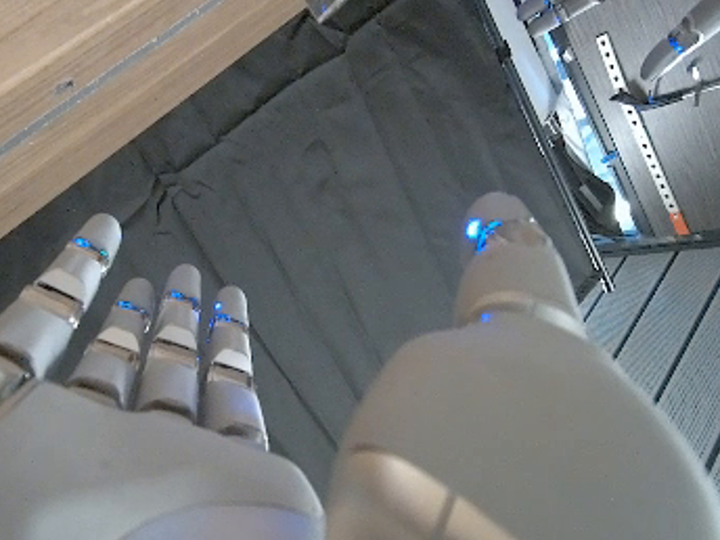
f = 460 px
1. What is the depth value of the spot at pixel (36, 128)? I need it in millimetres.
278
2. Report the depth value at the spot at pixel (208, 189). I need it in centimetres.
69.8
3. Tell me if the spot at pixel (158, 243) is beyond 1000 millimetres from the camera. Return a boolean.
False
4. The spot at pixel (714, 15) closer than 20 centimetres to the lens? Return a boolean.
False
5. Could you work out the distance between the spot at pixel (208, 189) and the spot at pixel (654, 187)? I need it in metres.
2.048
